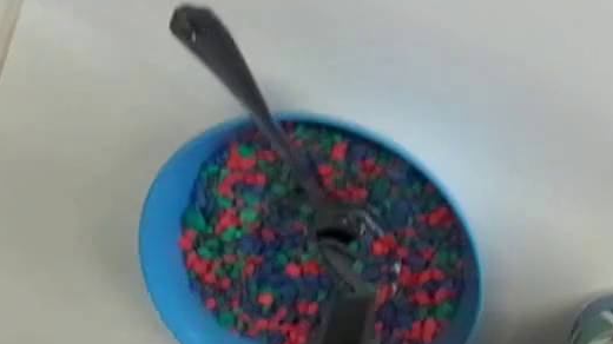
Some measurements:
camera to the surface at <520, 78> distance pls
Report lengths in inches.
About 16.8 in.

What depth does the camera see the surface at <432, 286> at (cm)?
The surface at <432, 286> sits about 44.1 cm away.

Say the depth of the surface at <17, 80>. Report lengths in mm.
Close to 509 mm.

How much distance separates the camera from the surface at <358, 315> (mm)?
Roughly 147 mm.

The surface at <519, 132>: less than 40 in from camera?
yes

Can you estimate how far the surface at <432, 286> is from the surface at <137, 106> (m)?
My estimate is 0.189 m.

